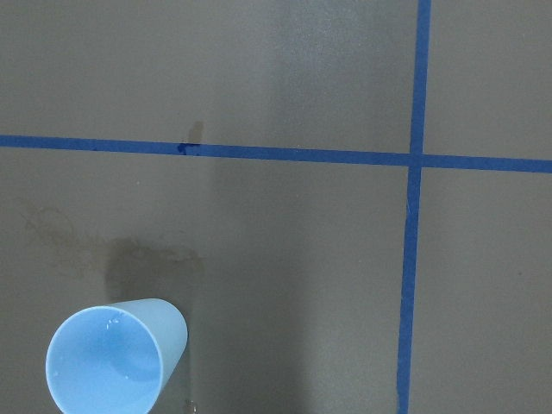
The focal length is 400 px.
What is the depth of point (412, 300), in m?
0.310
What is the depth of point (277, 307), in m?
0.320
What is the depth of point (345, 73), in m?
0.319
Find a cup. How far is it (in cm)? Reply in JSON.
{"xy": [114, 354], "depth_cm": 31.3}
